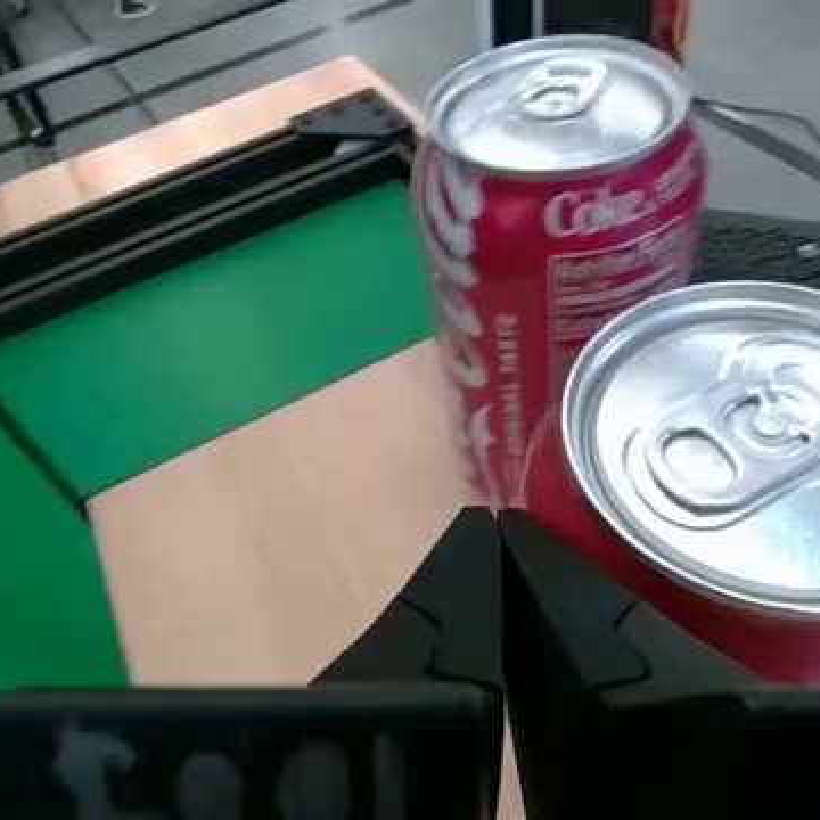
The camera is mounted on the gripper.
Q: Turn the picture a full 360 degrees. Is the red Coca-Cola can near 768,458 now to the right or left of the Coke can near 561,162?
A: right
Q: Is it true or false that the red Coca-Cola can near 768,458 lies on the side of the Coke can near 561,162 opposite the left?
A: true
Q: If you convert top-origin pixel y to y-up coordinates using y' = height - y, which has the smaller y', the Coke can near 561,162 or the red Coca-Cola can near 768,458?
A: the red Coca-Cola can
